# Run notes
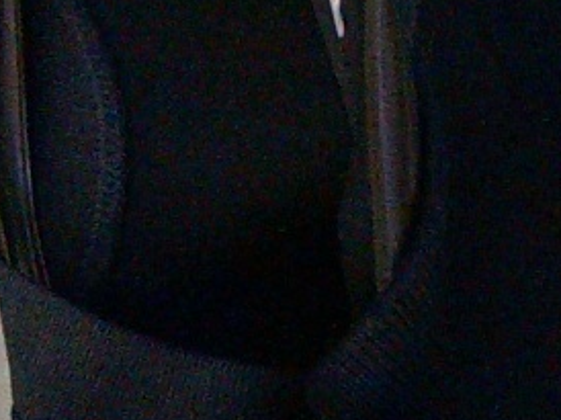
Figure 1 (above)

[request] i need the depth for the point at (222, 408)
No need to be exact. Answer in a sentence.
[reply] From the viewpoint of this photo, the point at (222, 408) is 106 mm away.
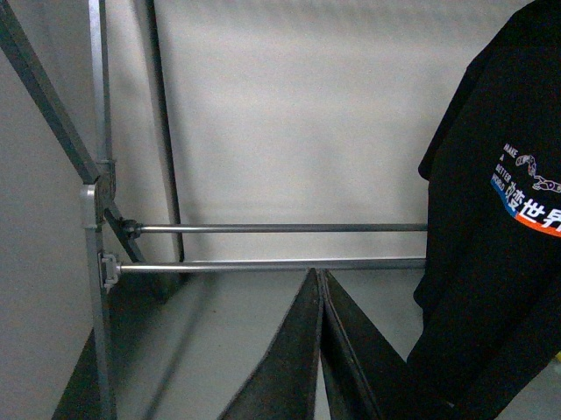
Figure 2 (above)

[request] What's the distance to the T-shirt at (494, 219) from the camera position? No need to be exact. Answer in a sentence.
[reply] The image puts the T-shirt at (494, 219) at a depth of 619 mm.
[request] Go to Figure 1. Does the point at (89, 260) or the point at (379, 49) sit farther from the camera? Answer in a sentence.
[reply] Of the point at (89, 260) and the point at (379, 49), the one farther from the camera is the point at (89, 260).
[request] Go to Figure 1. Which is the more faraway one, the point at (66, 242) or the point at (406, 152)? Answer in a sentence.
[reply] Between the point at (66, 242) and the point at (406, 152), the greater distance from the camera belongs to the point at (66, 242).
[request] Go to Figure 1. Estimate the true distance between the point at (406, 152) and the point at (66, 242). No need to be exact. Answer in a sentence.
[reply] The actual distance between the point at (406, 152) and the point at (66, 242) is close to 97 mm.
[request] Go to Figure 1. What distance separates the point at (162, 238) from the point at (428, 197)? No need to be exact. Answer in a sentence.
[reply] In the real scene, the point at (162, 238) and the point at (428, 197) are separated by 92 mm, point to point.
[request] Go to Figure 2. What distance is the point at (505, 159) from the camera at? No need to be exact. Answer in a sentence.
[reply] The camera sees the point at (505, 159) at a depth of 604 mm.
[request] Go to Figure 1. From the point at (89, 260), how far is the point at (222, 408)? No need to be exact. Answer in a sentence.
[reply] Measured point to point, the point at (89, 260) and the point at (222, 408) are 61 mm apart.
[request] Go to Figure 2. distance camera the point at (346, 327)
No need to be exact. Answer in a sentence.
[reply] The point at (346, 327) sits 75 mm from the camera.
